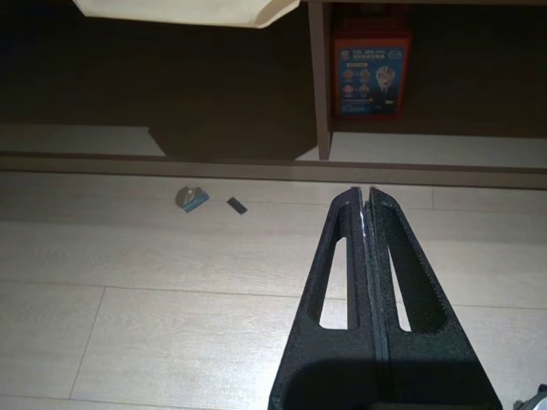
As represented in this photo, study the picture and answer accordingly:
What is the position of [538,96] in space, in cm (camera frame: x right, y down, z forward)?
(54.4, -22.3, 81.9)

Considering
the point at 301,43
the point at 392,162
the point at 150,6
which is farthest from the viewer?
the point at 301,43

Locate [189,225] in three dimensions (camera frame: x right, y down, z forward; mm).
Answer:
(-159, 40, 864)

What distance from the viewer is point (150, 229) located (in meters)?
0.872

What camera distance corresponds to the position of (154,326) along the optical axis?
0.769m

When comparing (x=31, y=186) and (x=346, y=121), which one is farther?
(x=31, y=186)

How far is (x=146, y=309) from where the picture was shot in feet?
2.588

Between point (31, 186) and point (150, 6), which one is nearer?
point (150, 6)

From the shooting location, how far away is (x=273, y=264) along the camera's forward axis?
79.9 cm

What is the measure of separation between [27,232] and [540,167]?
100.0cm

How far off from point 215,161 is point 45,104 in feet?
1.340

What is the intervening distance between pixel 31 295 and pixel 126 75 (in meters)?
0.495

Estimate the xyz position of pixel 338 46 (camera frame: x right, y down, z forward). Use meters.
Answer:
(0.113, -0.268, 0.721)

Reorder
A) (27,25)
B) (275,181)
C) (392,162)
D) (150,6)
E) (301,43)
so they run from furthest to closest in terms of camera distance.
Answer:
(27,25)
(301,43)
(275,181)
(392,162)
(150,6)

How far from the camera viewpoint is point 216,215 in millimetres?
868

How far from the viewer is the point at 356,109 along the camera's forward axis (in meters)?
0.826

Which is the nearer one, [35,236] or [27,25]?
[35,236]

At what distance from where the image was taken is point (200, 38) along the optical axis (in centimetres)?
102.4

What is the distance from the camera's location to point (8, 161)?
0.956m

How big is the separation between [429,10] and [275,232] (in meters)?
0.637

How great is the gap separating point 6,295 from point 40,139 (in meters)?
0.313

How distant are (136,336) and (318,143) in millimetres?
467

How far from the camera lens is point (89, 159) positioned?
2.985 ft
